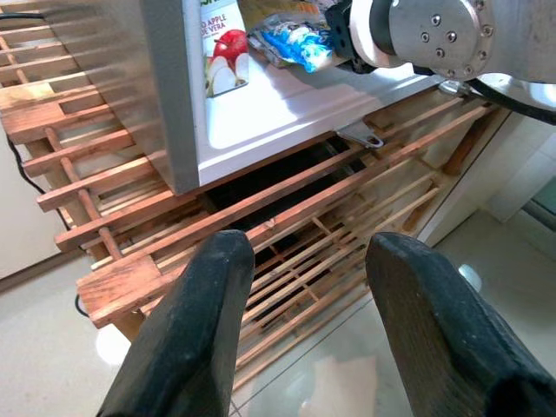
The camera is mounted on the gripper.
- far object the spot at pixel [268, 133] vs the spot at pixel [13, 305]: the spot at pixel [13, 305]
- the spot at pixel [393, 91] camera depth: 38.2 cm
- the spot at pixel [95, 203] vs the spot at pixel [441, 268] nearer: the spot at pixel [441, 268]
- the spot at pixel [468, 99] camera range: 45.2 cm
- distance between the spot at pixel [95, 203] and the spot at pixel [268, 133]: 16.2 cm
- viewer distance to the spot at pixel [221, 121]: 30.7 cm
